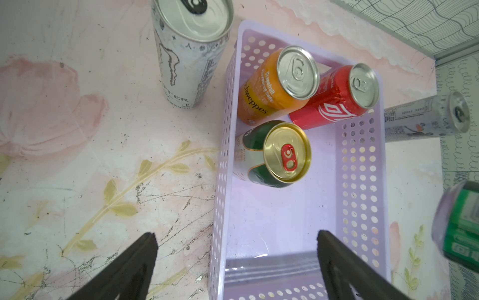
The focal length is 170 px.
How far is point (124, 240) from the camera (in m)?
0.206
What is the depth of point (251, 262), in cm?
25.6
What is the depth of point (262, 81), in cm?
18.2
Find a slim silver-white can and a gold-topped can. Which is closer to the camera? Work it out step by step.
Slim silver-white can: pixel (431, 109), depth ≈ 23.2 cm
Gold-topped can: pixel (273, 148), depth ≈ 15.8 cm
Compare the depths: 15.8 < 23.2
Closer to the camera: gold-topped can
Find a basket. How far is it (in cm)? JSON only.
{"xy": [268, 222], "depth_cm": 27.1}
